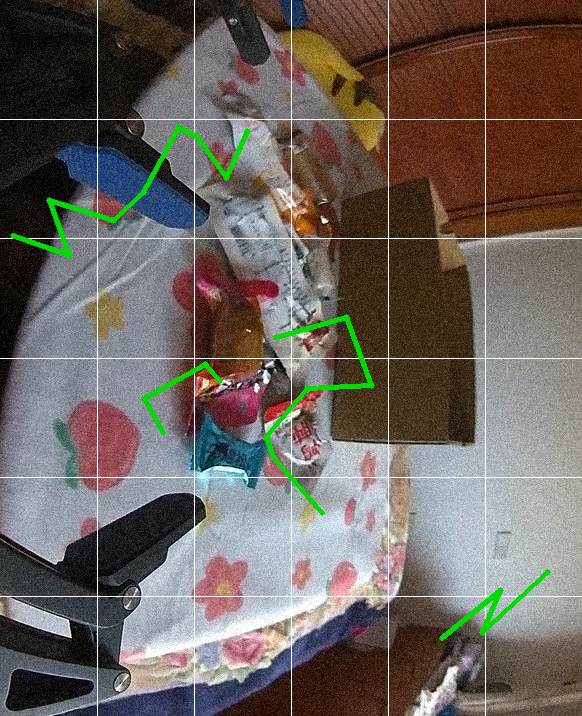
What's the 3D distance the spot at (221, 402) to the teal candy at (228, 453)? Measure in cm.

3.5 cm.

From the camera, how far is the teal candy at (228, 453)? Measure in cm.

21.2 cm.

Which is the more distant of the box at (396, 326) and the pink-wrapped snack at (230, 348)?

The box.

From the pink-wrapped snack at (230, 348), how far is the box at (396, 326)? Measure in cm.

18.3 cm.

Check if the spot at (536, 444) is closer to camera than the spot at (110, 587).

No.

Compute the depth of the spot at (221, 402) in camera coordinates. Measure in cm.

22.7 cm.

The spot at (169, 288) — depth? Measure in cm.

20.0 cm.

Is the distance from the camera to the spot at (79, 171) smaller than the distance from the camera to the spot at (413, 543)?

Yes.

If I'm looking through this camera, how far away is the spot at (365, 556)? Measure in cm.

38.9 cm.

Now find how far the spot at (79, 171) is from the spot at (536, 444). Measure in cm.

205.3 cm.

